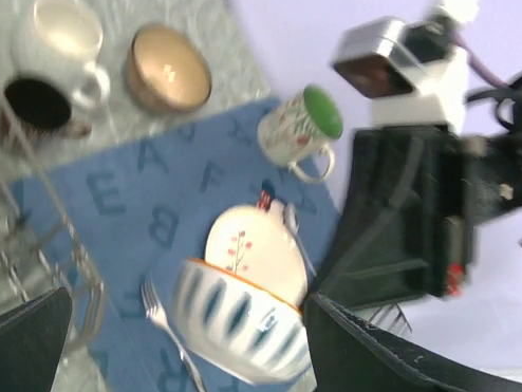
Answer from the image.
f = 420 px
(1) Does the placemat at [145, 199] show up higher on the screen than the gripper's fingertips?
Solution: Yep
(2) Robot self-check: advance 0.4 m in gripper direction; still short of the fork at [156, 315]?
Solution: Nope
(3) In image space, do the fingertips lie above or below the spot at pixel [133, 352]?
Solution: Above
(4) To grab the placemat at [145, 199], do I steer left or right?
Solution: Left
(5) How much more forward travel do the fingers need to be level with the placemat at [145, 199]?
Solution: Roughly 0.326 m
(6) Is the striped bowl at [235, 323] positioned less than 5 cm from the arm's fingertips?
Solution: Nope
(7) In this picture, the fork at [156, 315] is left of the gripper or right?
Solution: Left
